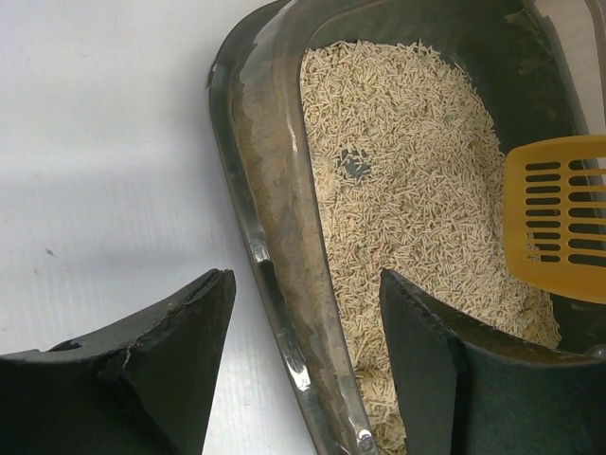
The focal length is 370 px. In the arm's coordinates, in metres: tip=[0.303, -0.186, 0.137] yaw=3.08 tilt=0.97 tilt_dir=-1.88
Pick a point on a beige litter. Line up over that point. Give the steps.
Beige litter: pixel (407, 158)
Spot straight below the gripper: (273, 270)
Gap right in the picture ≈ 0.118 m
Gap up in the picture ≈ 0.081 m
Picture right, in the arm's axes = (cos(yaw), sin(yaw)) = (cos(3.08), sin(3.08)) = (-0.998, 0.062)
Picture up, in the arm's axes = (-sin(yaw), cos(yaw)) = (-0.062, -0.998)
Move = gap right · picture right + gap up · picture up = 0.118 · (-0.998, 0.062) + 0.081 · (-0.062, -0.998) = (-0.123, -0.074) m
Goal = tip + move = (0.303, -0.186) + (-0.123, -0.074) = (0.180, -0.260) m
Length of the move = √((-0.123)² + (-0.074)²) = 0.144 m
Lined up before the move (within 0.02 m)? 0.144 ≥ 0.02, so no
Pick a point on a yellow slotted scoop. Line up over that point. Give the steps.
Yellow slotted scoop: pixel (554, 191)
Spot straight below the gripper: (273, 270)
Gap right in the picture ≈ 0.190 m
Gap up in the picture ≈ 0.050 m
Picture right, in the arm's axes = (cos(yaw), sin(yaw)) = (cos(3.08), sin(3.08)) = (-0.998, 0.062)
Picture up, in the arm's axes = (-sin(yaw), cos(yaw)) = (-0.062, -0.998)
Move = gap right · picture right + gap up · picture up = 0.190 · (-0.998, 0.062) + 0.050 · (-0.062, -0.998) = (-0.193, -0.038) m
Goal = tip + move = (0.303, -0.186) + (-0.193, -0.038) = (0.110, -0.224) m
Length of the move = √((-0.193)² + (-0.038)²) = 0.197 m
Lined up before the move (within 0.02 m)? 0.197 ≥ 0.02, so no
